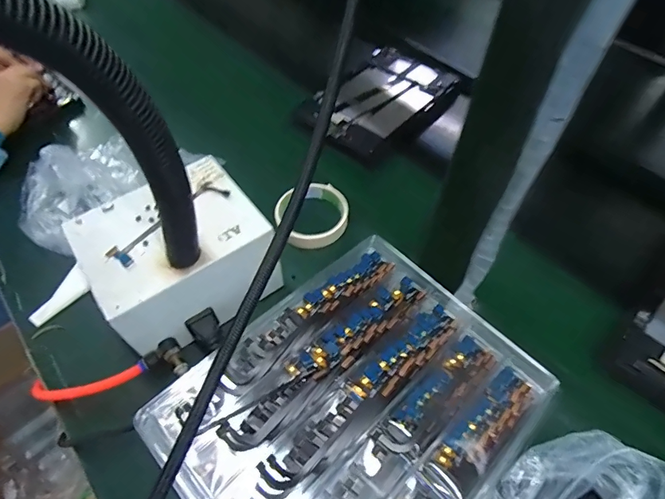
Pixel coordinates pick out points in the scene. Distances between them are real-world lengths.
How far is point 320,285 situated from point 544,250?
0.776 m

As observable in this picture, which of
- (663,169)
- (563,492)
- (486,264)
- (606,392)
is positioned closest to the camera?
(563,492)

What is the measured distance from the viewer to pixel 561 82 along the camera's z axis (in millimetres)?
227

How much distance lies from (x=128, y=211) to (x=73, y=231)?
5.2 centimetres

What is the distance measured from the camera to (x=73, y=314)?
45.6 cm

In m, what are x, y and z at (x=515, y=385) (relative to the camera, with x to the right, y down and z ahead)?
(0.158, 0.117, 0.359)

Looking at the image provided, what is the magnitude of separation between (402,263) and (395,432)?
163 millimetres

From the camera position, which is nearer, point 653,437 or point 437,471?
point 437,471

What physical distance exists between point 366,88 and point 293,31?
760 millimetres

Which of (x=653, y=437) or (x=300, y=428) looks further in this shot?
(x=653, y=437)

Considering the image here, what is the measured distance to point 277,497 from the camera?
0.296 metres

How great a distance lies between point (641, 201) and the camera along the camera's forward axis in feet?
2.864

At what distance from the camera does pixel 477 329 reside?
1.269ft

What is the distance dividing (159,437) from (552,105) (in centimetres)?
35.8

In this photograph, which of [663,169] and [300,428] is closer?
[300,428]

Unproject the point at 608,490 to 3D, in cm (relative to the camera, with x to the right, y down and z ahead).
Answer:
(22.0, 19.1, 33.2)

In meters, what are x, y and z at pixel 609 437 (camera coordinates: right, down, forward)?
(0.223, 0.152, 0.335)

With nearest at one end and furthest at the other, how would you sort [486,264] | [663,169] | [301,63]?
[486,264], [663,169], [301,63]

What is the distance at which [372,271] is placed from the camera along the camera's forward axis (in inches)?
16.31

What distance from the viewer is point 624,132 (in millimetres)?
827

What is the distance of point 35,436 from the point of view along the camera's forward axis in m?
0.690

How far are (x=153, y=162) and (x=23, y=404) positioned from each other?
0.654 metres

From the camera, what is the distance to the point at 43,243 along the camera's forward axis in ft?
1.596
